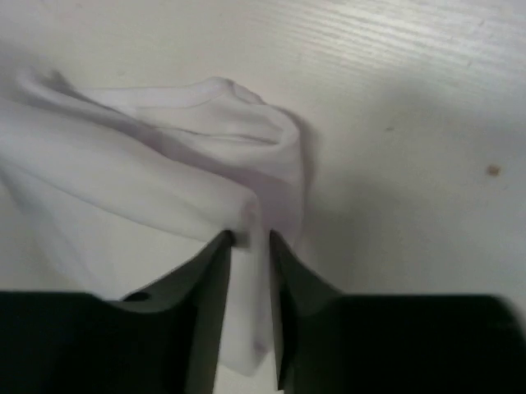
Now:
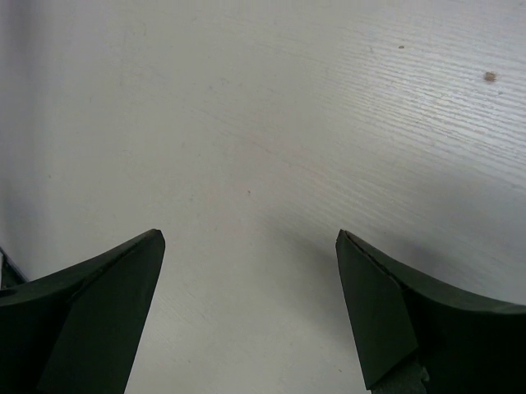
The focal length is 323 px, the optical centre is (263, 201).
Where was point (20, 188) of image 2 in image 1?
out of view
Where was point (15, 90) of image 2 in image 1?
out of view
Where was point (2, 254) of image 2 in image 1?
out of view
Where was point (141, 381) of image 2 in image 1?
out of view
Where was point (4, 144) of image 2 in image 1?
out of view
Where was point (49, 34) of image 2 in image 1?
out of view
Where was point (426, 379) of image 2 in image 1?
on the gripper
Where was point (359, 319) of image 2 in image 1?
on the gripper
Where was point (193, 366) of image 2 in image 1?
out of view
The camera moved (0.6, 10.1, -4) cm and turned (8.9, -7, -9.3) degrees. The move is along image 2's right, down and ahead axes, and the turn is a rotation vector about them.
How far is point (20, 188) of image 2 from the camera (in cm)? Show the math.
Same point in image 1: out of view, so can't triangulate
Depth by eye: about 52.8 cm
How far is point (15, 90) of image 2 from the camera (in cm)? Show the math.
Same point in image 1: out of view, so can't triangulate
Depth by eye: about 49.7 cm
